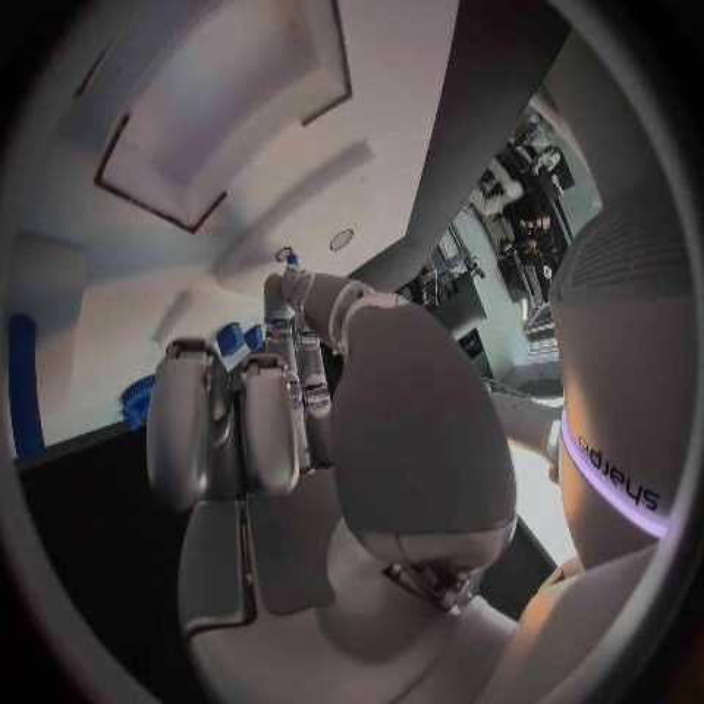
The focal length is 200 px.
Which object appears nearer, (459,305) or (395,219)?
(395,219)

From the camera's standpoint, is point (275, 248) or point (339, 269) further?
point (339, 269)

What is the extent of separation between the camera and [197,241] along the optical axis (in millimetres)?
73

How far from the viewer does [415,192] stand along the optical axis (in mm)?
157

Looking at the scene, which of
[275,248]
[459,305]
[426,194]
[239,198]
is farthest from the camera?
[459,305]

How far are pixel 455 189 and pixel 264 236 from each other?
0.226 m

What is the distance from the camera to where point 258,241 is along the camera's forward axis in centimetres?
9.7

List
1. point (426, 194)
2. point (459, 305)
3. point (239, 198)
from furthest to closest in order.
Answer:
point (459, 305), point (426, 194), point (239, 198)

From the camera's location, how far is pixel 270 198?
8.2 centimetres

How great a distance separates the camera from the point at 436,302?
142.1 centimetres

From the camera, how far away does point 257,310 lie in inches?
6.73

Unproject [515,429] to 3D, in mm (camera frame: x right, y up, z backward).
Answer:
(388, -143, -342)

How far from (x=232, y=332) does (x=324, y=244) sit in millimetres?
97

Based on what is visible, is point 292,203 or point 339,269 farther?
point 339,269

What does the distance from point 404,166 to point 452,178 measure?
95 millimetres

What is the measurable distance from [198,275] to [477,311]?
1707 mm

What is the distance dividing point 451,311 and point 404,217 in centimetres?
143.3

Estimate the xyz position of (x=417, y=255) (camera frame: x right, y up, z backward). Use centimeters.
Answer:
(14.9, 16.3, -38.4)

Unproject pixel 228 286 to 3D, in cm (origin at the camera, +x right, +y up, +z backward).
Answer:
(-8.0, 3.5, -11.5)

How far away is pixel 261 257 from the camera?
11.1 centimetres

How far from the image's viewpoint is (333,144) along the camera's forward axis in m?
0.074

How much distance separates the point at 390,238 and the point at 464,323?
1.458m

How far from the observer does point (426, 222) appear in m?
0.238
